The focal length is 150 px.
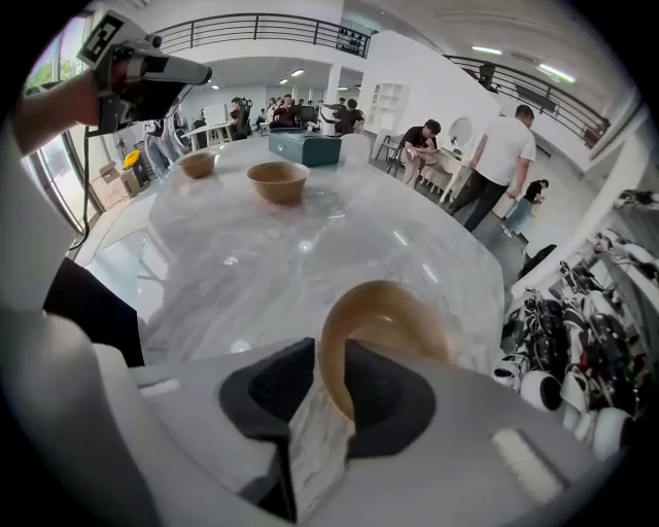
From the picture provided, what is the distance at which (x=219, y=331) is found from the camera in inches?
5.17

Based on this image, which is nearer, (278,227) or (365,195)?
(278,227)

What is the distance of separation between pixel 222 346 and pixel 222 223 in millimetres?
194

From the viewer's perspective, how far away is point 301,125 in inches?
128.12

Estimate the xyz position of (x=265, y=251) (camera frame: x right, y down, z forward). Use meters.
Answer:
(-0.089, -0.014, 0.204)

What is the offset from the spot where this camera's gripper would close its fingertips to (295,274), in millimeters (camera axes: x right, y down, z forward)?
(-37, -37, 83)

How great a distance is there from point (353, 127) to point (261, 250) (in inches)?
172.56

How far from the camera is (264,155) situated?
0.463m

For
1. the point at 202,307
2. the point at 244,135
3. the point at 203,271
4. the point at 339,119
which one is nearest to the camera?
the point at 202,307

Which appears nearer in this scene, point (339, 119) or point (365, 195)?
point (365, 195)

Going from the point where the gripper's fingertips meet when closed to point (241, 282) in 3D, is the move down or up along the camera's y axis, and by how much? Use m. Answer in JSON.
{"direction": "up", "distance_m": 0.028}

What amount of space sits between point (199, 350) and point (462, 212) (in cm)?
373.6

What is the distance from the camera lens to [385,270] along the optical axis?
21.7cm

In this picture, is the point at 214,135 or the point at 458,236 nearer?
the point at 458,236

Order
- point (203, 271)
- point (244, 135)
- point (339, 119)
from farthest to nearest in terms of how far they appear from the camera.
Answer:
point (339, 119) > point (244, 135) > point (203, 271)

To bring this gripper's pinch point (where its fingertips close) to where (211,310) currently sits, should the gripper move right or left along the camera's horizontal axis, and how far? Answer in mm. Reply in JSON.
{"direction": "left", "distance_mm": 123}

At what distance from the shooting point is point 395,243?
0.259 meters

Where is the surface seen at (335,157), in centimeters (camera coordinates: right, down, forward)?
(1.7, -33.8, 44.8)

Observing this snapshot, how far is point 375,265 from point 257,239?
0.176 metres

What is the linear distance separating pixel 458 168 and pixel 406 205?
283.4 centimetres

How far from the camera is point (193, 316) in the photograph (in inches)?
5.22

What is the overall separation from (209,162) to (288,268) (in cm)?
40.8

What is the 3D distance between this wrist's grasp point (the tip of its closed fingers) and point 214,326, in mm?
117

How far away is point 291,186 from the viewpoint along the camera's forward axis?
252mm

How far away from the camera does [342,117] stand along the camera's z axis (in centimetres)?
281.7

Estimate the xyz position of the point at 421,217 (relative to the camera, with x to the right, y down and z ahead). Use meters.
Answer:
(0.224, -0.108, 0.339)

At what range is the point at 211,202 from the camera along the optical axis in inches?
10.26
